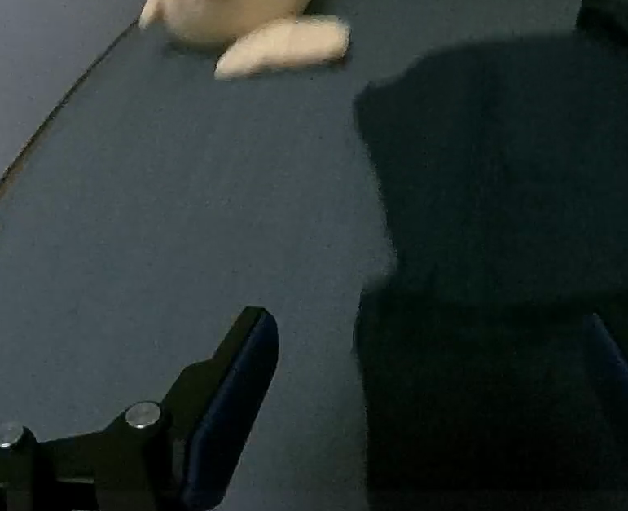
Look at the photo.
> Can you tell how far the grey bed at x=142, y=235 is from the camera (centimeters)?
33.0
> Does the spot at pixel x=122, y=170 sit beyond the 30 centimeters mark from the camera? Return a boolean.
True
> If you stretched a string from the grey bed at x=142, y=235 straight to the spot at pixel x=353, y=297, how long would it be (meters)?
0.156
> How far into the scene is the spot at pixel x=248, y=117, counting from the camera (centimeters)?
38.5
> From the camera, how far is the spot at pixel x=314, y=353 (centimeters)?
25.2
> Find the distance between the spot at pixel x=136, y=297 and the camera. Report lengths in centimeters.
29.9
